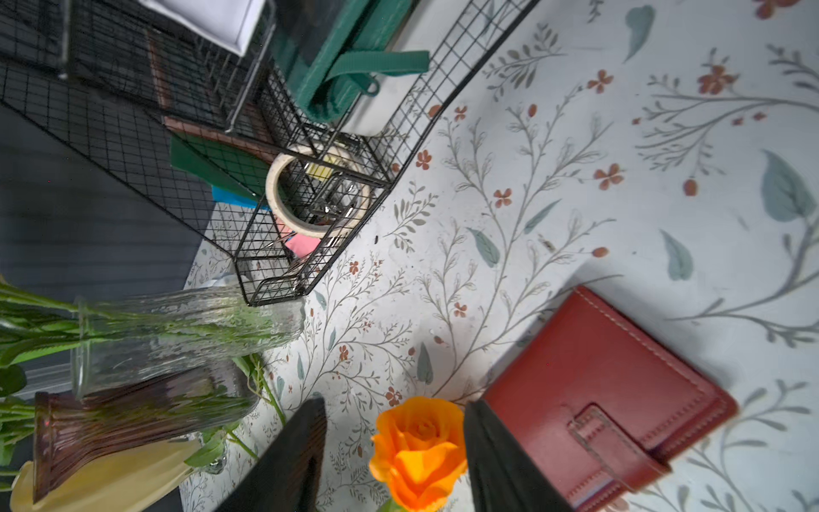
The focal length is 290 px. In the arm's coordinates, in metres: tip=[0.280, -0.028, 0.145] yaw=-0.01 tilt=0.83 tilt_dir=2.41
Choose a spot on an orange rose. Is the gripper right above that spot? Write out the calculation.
Orange rose: pixel (419, 459)
Going straight down, the gripper lands at: (524, 335)
Gap right in the image ≈ -0.040 m
Gap up in the image ≈ -0.063 m
Image right, in the arm's axes = (cos(yaw), sin(yaw)) = (cos(-0.01), sin(-0.01)) = (1.000, -0.010)
Image up, in the arm's axes = (-sin(yaw), cos(yaw)) = (0.010, 1.000)
Move = gap right × image right + gap up × image up = -0.040 × (1.000, -0.010) + (-0.063) × (0.010, 1.000) = (-0.041, -0.063) m
Target = tip + move = (0.280, -0.028) + (-0.041, -0.063) = (0.239, -0.091) m
Distance to move = √((-0.041)² + (-0.063)²) = 0.075 m
Lined up (within 0.02 m)? 0.075 ≥ 0.02, so no
